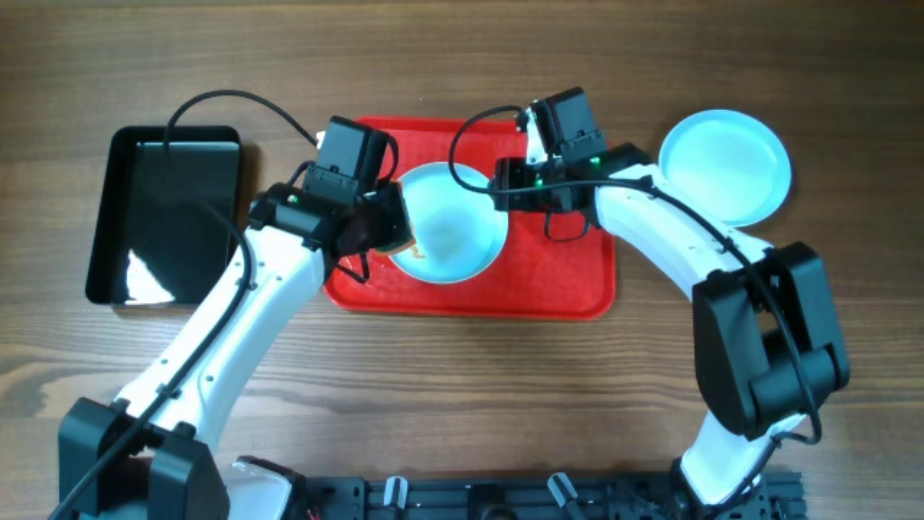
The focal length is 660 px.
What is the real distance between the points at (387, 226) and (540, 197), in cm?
19.1
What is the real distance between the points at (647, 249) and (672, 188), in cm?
5.8
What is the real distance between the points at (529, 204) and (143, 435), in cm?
51.3
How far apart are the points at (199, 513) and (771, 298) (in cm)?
43.9
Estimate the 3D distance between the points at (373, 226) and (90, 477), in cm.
34.4
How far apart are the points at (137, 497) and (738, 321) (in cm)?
42.6
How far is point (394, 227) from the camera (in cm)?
71.7
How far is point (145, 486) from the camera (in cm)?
44.3
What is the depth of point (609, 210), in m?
0.621
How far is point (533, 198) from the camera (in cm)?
80.4
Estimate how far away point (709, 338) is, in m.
0.481
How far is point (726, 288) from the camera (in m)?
0.465
